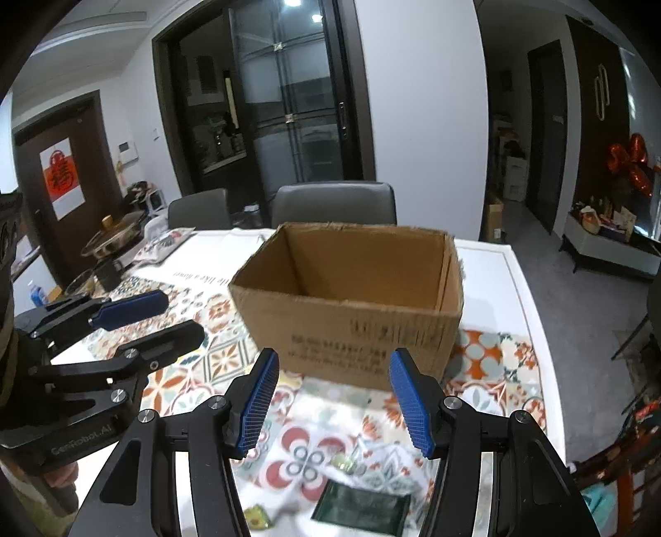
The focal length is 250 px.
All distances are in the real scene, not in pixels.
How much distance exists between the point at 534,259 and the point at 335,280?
2061 millimetres

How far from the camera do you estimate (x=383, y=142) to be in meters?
1.127

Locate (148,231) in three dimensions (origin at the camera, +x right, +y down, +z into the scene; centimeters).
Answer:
(-62.2, -17.6, 67.4)

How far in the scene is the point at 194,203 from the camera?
0.889m

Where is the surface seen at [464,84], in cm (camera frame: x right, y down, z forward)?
(60.7, -93.4, 79.4)

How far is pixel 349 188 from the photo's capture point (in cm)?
66.4

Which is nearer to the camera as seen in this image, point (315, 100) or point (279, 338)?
point (279, 338)

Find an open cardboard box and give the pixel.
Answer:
(351, 297)

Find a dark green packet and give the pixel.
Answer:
(361, 506)

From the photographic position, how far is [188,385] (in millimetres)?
325

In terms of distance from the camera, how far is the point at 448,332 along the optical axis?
0.636 ft

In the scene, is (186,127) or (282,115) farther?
(186,127)

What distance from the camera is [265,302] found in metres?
0.242

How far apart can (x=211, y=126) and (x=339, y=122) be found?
6.864 ft

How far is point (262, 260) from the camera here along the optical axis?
1.027 feet

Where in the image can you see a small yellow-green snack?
(258, 518)

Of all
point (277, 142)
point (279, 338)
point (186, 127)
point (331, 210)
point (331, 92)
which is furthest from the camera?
point (186, 127)

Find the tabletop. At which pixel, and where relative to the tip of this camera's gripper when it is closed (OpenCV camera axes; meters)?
[520, 289], offset (0.359, -0.027, 0.267)

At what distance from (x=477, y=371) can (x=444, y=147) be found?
1144 millimetres

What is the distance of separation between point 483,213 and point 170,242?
148.3cm

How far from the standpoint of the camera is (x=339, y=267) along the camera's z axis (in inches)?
14.56
